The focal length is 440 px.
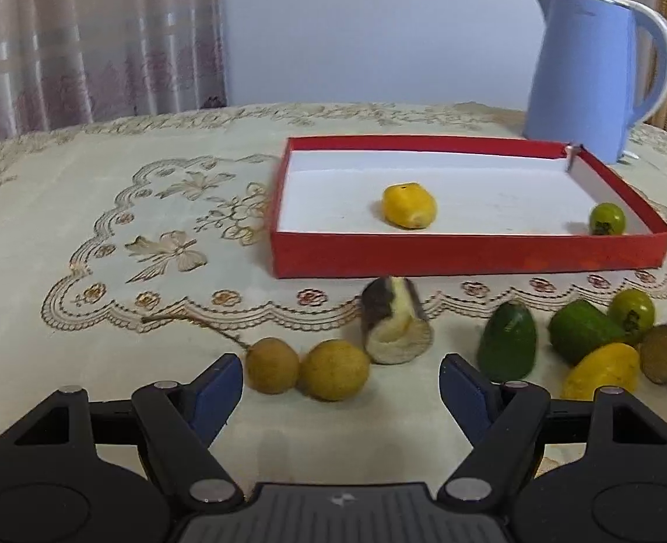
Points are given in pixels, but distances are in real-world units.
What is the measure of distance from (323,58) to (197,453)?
1316mm

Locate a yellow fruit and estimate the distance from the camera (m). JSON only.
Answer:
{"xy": [408, 206], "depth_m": 0.321}

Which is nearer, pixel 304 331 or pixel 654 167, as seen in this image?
pixel 304 331

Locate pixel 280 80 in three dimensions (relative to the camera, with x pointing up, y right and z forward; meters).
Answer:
(0.596, -0.169, 1.272)

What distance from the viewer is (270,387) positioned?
19.8 centimetres

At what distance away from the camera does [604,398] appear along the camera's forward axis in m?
0.083

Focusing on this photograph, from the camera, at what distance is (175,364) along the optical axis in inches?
8.58

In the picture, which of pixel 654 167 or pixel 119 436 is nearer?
pixel 119 436

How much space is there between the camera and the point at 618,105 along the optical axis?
45.7 cm

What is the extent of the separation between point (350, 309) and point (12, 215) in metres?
0.367

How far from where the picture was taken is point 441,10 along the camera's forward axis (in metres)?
1.033

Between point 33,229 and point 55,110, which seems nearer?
point 33,229

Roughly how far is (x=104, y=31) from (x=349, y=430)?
42.32 inches

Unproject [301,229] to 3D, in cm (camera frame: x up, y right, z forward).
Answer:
(3.2, -2.4, 33.0)

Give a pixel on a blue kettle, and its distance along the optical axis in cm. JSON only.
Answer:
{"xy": [593, 70], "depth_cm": 44.1}

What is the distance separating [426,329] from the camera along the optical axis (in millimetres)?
212

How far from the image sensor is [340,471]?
170 mm

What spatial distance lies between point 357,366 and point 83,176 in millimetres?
412

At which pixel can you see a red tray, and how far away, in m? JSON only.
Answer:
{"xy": [462, 254], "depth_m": 0.275}

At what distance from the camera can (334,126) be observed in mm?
560

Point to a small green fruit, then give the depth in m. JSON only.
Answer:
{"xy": [606, 219], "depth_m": 0.293}
